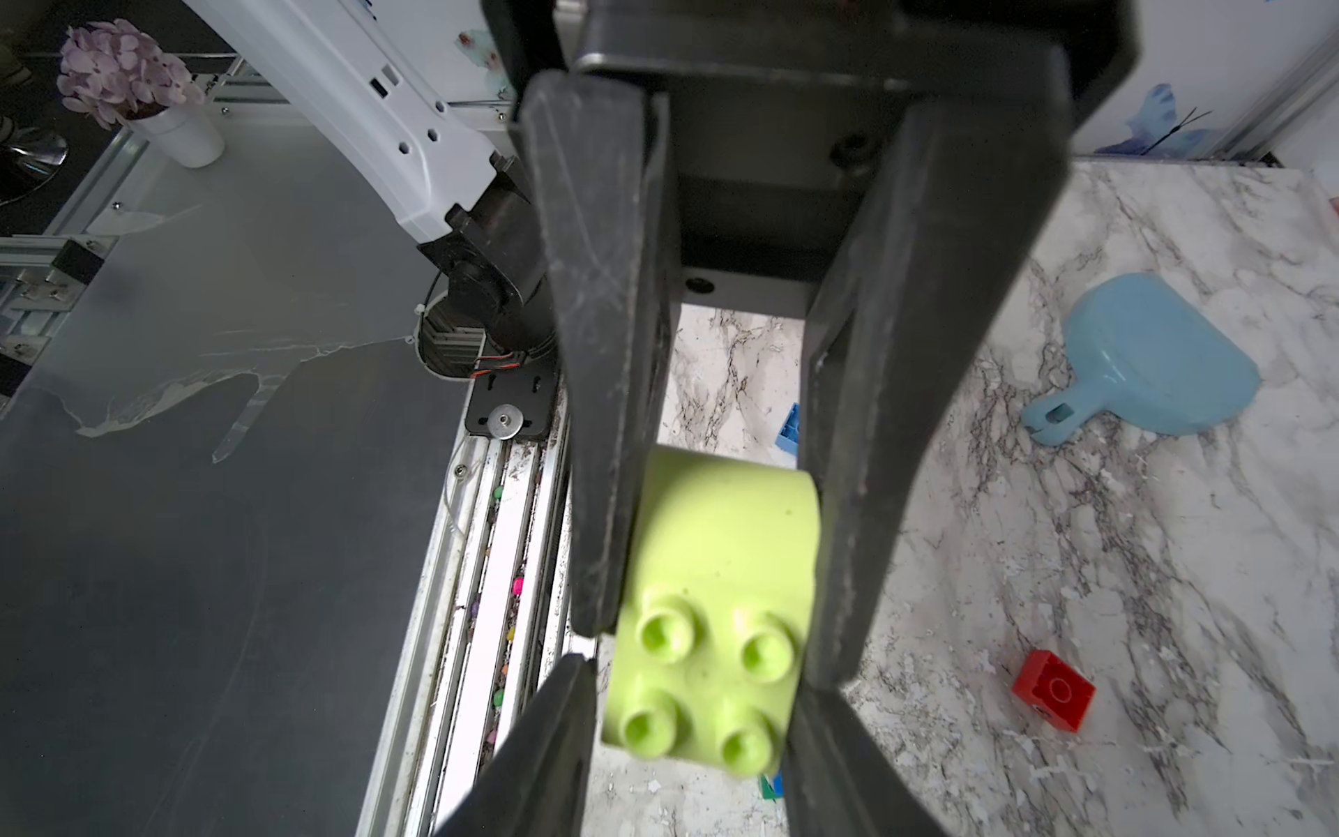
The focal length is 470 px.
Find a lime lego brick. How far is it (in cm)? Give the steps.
Pixel: (718, 585)
Opposite edges: (623, 597), (807, 630)
Span in the image = √((807 - 623)² + (630 - 597)²) = 187 px
Real span ≈ 3.1 cm
Distance from the camera = focal length · real span / span in the image = 470 · 3.1 / 187 = 7.8 cm
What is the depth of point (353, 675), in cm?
33.2
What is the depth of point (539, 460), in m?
0.395
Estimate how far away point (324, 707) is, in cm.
32.5
